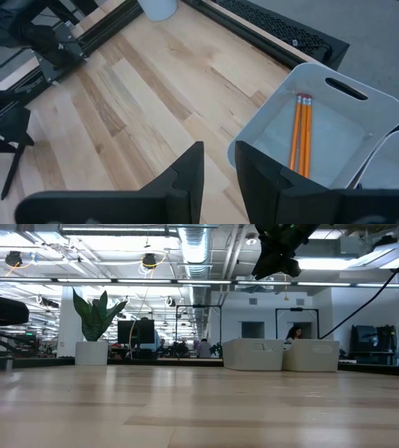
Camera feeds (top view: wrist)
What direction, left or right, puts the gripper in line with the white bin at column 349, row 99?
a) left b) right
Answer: b
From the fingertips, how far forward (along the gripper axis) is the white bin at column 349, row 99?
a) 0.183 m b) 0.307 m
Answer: a
